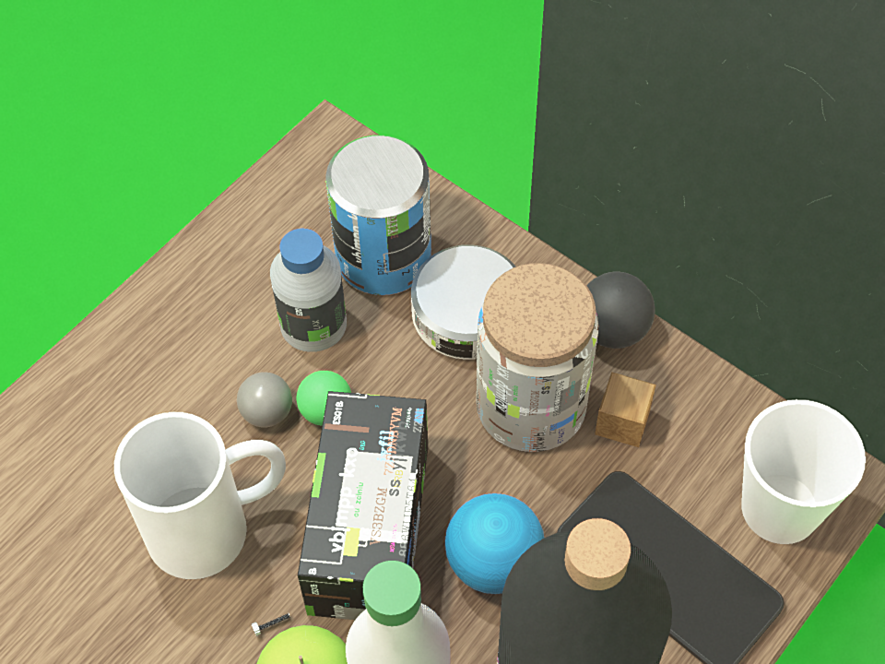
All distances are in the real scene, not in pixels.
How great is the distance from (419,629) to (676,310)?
1.011 m

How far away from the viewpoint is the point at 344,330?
44.56 inches

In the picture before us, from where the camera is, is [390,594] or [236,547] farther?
[236,547]

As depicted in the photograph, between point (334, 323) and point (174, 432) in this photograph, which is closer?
point (174, 432)

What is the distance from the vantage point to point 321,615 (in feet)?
3.330

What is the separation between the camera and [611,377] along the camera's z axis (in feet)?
3.501

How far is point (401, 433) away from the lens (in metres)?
1.007

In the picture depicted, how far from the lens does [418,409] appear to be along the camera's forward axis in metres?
1.017

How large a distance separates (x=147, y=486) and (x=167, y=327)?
0.515 feet

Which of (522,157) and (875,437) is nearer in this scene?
(875,437)

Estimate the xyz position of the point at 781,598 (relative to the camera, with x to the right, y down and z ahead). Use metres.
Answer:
(0.228, 0.180, 1.013)

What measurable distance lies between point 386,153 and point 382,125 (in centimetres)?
105.6

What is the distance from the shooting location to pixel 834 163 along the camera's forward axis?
1.401 metres

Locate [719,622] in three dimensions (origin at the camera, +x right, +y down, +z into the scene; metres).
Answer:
(0.185, 0.194, 1.005)

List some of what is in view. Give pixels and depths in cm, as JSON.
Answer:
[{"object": "phone", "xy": [691, 572], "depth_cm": 102.3}, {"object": "can", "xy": [380, 213], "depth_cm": 105.8}]

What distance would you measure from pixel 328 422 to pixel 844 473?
0.347 meters

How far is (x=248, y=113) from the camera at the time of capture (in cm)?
213.9

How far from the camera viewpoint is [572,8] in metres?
1.501
